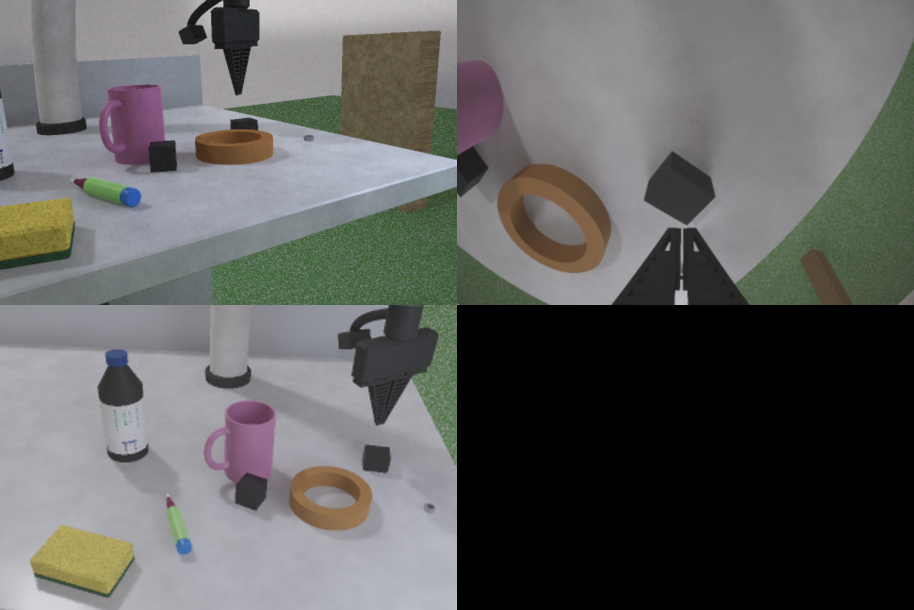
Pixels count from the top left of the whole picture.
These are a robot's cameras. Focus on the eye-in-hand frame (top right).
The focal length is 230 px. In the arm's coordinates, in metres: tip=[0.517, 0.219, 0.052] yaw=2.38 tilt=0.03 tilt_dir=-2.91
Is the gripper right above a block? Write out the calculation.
Block: at (680, 189)
Going straight down, the gripper lands at: (682, 187)
Gap right in the picture ≈ -0.001 m
Gap up in the picture ≈ -0.002 m
Picture right, in the arm's axes = (cos(yaw), sin(yaw)) = (cos(2.38), sin(2.38)) = (-0.724, 0.690)
Picture up, in the arm's axes = (-sin(yaw), cos(yaw)) = (-0.690, -0.724)
Move = gap right * picture right + gap up * picture up = -0.001 * (-0.724, 0.690) + (-0.002) * (-0.690, -0.724) = (0.002, 0.001) m
Goal = tip + move = (0.517, 0.219) + (0.002, 0.001) = (0.519, 0.220) m
Distance to move = sqrt(0.002^2 + 0.001^2) = 0.002 m
Lined up (within 0.02 m)? 0.002 < 0.02, so yes
